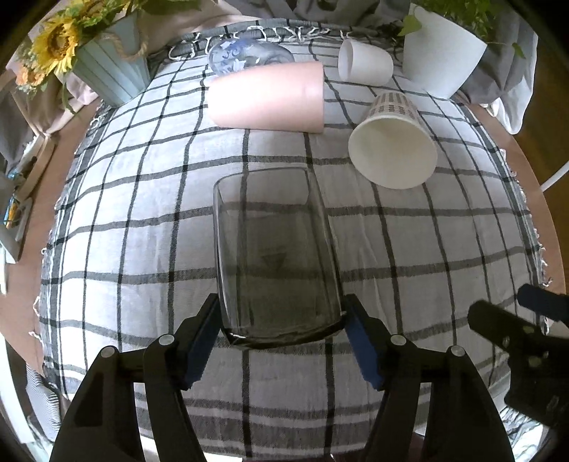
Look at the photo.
Weighing the point at (351, 66) against the point at (189, 371) for camera distance, the nearer is the point at (189, 371).
The range from the camera to the point at (114, 111) is 25.4 cm.
The point at (128, 175) sits 19.5 cm from the camera.
